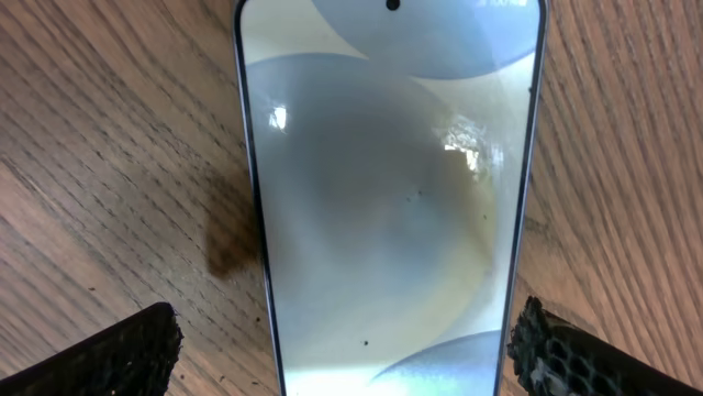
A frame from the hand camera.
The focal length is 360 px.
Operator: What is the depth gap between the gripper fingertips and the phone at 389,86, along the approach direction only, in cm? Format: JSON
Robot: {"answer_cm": 2}
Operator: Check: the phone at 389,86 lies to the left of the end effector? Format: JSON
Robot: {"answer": false}
